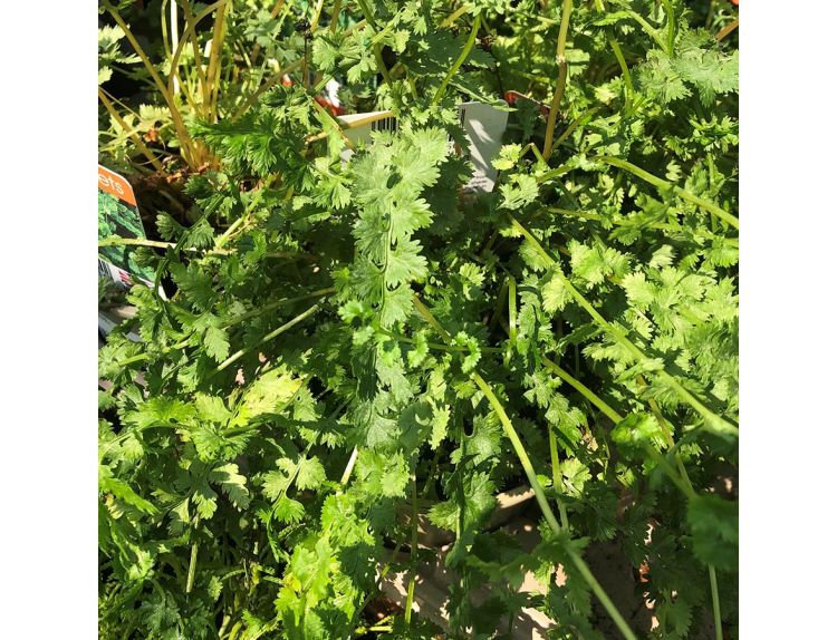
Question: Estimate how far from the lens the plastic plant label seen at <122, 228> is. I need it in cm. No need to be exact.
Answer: 83 cm

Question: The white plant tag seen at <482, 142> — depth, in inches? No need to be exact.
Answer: 32 in

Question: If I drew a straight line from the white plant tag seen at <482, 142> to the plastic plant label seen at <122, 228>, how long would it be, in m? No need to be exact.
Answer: 0.27 m

